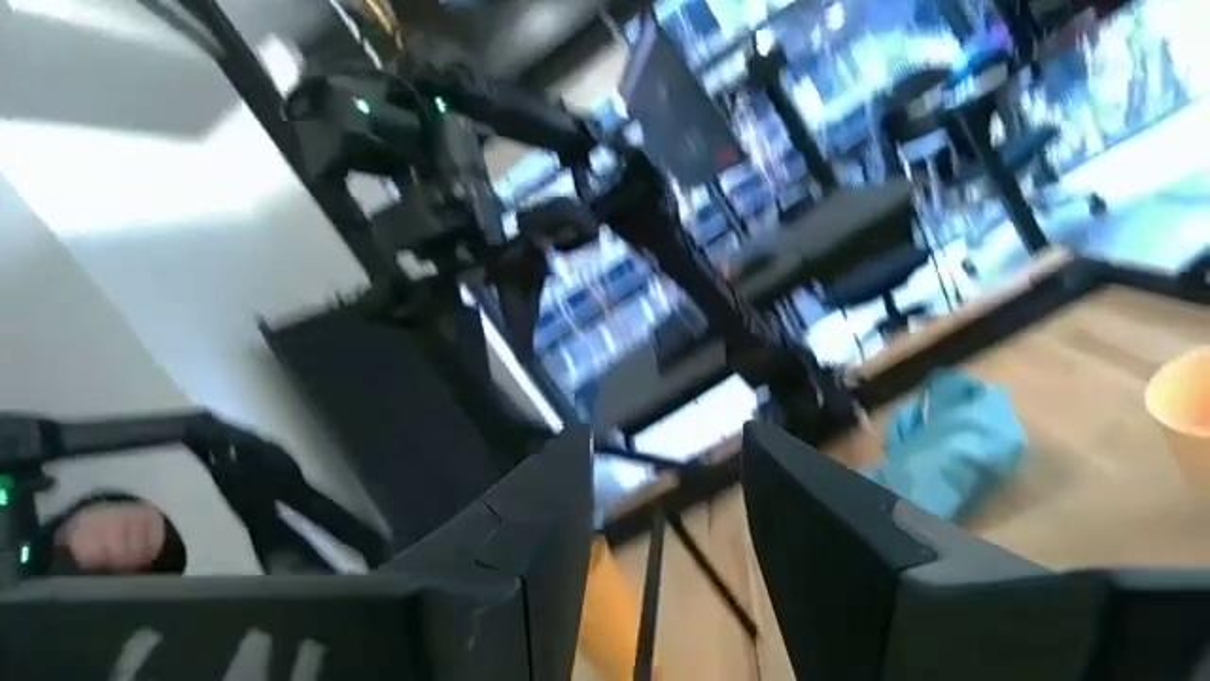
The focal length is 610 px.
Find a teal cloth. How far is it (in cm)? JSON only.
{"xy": [955, 434], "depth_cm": 51.8}
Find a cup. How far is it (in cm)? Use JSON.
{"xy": [1178, 388], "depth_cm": 31.4}
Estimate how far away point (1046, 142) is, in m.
3.058
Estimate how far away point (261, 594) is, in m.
0.034
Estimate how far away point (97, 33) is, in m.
2.812
